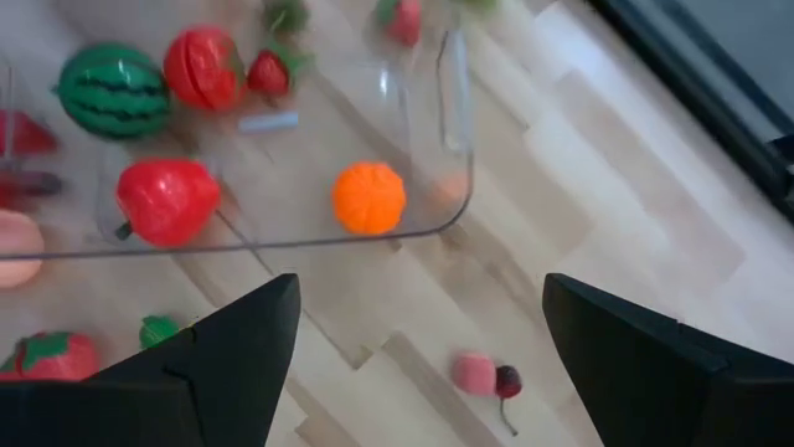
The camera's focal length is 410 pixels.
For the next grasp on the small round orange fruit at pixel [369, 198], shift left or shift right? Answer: left
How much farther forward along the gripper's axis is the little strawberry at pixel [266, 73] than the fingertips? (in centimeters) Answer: 21.1 centimeters
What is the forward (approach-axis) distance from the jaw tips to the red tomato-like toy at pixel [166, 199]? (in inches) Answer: 5.3 inches
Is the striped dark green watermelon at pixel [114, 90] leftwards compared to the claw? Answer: yes
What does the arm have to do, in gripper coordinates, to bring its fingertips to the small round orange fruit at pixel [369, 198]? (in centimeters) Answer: 2.9 centimeters left, 2.4 centimeters down, 16.5 centimeters forward
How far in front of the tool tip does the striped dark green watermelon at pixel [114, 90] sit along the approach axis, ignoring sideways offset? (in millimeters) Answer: 159 millimeters
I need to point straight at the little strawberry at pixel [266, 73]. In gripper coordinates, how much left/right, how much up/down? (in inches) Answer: 4.1 inches left, 2.1 inches up
